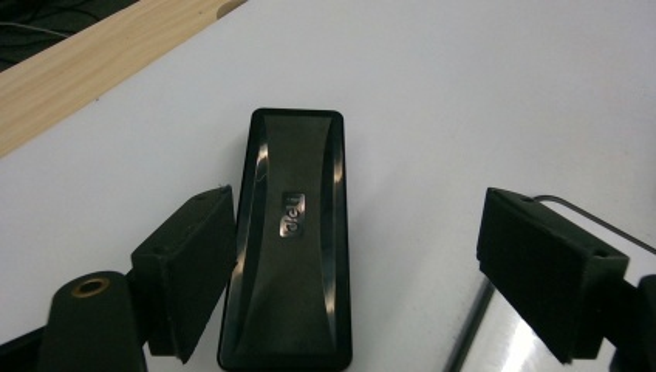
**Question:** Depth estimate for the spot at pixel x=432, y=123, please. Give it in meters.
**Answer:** 0.221 meters

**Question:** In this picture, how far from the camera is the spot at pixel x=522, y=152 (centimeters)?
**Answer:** 21.4 centimeters

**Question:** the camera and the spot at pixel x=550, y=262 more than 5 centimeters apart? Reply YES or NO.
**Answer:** YES

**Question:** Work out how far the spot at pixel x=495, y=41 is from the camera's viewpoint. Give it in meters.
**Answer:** 0.268 meters

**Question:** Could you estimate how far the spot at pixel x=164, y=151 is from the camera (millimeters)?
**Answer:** 198 millimeters

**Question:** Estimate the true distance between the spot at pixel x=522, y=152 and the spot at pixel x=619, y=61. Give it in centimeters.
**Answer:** 14.2 centimeters

